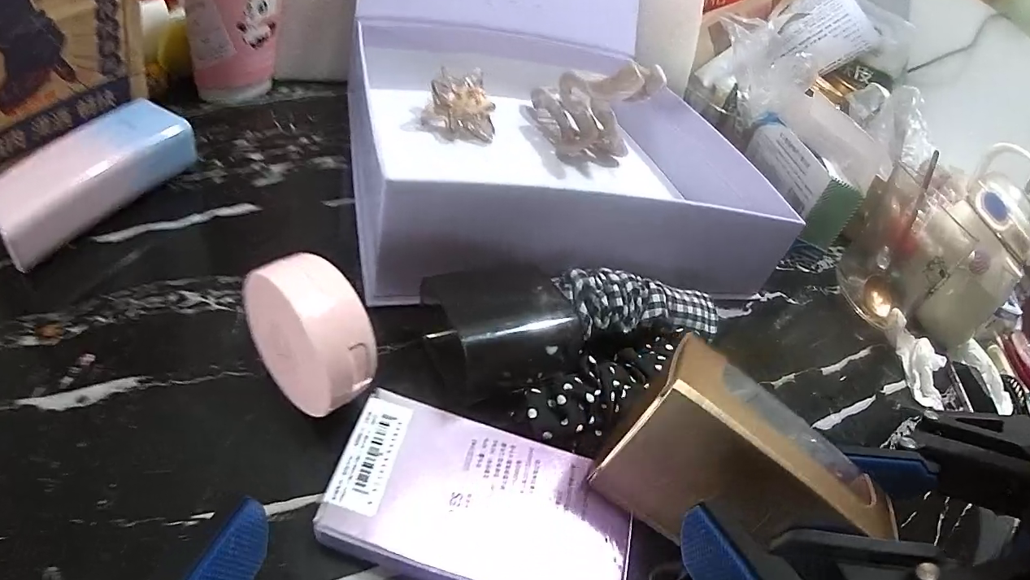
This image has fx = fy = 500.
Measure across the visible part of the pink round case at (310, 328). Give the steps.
Real size ≈ 4.8 cm
Edges: (276, 260), (347, 403)
Apparent size = √((347 − 276)² + (403 − 260)²) = 160 px
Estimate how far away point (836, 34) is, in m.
0.34
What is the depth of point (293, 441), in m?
0.16
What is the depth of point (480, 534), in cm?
13.4
